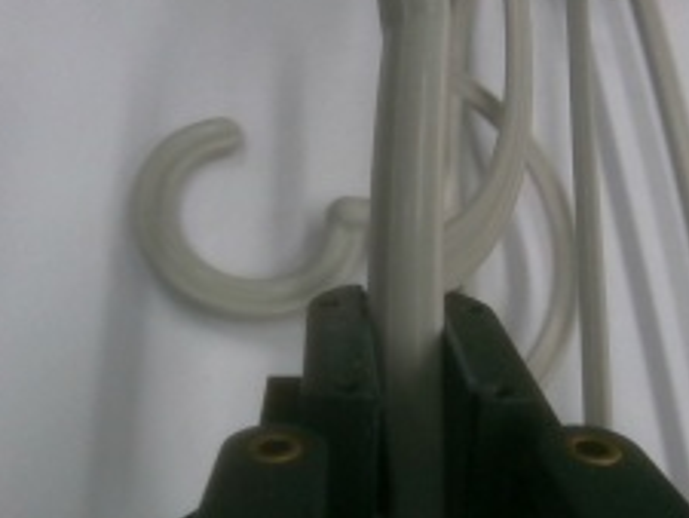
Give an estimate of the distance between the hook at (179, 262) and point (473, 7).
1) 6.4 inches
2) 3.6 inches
1)
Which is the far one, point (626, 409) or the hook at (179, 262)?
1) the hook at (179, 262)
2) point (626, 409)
2)
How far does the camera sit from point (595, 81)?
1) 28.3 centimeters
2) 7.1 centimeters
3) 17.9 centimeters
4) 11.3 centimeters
1)
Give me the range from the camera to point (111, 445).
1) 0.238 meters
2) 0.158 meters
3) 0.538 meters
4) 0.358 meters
2)
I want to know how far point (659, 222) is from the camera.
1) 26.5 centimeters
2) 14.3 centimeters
1)
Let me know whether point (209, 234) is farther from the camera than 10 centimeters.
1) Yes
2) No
1)
